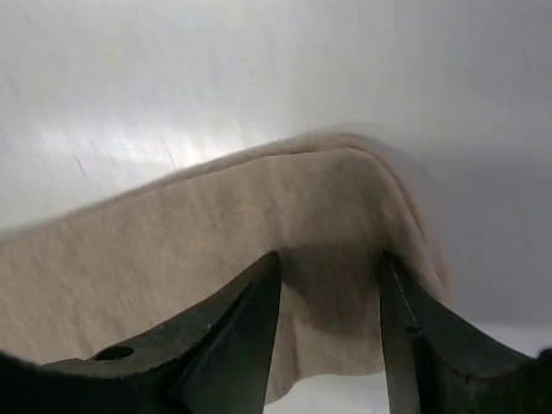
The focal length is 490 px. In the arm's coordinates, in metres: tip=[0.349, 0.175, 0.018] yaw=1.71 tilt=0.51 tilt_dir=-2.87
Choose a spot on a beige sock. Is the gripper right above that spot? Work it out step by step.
Beige sock: pixel (165, 261)
Spot straight below the gripper: (329, 262)
Error right in the image ≈ -0.054 m
Error up in the image ≈ -0.002 m
Image right, in the arm's axes = (cos(yaw), sin(yaw)) = (cos(1.71), sin(1.71)) = (-0.139, 0.990)
Image up, in the arm's axes = (-sin(yaw), cos(yaw)) = (-0.990, -0.139)
Move = error right · image right + error up · image up = -0.054 · (-0.139, 0.990) + (-0.002) · (-0.990, -0.139) = (0.009, -0.053) m
Target = tip + move = (0.349, 0.175) + (0.009, -0.053) = (0.358, 0.122) m
Distance to move = √(0.009² + (-0.053)²) = 0.054 m
Lined up (within 0.02 m)? 0.054 ≥ 0.02, so no
